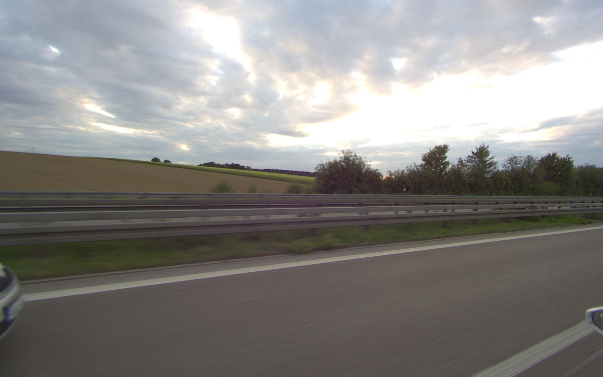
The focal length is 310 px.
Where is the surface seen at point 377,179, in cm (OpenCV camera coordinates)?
(867, -128, 3657)

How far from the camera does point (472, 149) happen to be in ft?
166

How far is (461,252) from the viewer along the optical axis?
734 cm

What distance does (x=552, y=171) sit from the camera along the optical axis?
62345mm

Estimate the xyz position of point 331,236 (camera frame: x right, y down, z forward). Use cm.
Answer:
(72, 113, 800)

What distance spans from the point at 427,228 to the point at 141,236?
8.90m

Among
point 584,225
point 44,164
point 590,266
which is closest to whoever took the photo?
point 590,266

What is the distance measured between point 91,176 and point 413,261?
69.5 m

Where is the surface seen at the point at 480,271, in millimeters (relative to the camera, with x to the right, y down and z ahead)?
(3251, 1429, 5674)

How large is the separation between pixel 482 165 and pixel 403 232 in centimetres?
4738

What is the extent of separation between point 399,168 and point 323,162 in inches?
428

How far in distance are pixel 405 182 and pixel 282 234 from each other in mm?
33230

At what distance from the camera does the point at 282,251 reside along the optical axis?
691 centimetres

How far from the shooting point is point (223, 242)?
740cm

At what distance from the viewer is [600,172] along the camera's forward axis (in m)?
73.1

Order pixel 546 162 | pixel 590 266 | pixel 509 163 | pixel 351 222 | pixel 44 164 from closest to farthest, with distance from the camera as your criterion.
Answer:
pixel 590 266, pixel 351 222, pixel 509 163, pixel 546 162, pixel 44 164

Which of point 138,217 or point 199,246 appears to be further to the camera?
point 199,246

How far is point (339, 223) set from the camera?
879 cm

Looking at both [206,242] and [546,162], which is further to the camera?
[546,162]

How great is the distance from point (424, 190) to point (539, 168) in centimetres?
4140

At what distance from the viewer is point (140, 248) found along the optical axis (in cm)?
650

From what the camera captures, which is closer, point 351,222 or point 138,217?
point 138,217

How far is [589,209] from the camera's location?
18457 millimetres
